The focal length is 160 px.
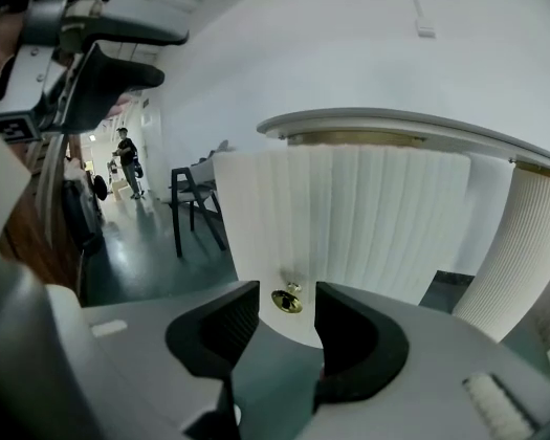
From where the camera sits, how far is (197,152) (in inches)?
58.81

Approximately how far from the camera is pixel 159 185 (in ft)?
8.549

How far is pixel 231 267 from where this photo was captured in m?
0.993

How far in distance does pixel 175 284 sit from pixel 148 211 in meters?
1.754

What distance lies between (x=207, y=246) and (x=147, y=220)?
1218mm

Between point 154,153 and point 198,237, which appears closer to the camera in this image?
point 198,237

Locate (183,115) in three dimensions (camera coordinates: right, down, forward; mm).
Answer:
(-1052, -1147, 1433)

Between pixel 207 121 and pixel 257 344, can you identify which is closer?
pixel 257 344

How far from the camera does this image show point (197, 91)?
1181mm

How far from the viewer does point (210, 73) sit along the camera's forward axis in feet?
3.334

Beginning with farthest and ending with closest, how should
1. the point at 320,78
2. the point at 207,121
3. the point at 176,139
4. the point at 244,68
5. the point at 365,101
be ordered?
1. the point at 176,139
2. the point at 207,121
3. the point at 244,68
4. the point at 320,78
5. the point at 365,101

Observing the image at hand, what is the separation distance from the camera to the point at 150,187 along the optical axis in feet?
9.992

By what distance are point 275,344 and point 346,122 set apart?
78.9 centimetres

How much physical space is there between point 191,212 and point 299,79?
1.389 meters

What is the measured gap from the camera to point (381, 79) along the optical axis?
1.535ft

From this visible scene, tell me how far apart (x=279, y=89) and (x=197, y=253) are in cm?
126.3

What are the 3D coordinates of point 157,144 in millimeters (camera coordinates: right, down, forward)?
(-1970, -1208, 2122)

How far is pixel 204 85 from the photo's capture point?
110.0 cm

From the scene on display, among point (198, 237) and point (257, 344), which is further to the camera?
point (198, 237)

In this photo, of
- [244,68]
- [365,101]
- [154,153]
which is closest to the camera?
[365,101]

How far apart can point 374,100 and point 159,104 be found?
108.78 inches

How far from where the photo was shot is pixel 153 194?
9.981 ft

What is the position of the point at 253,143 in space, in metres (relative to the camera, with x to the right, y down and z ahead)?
(-0.164, -0.548, 1.044)
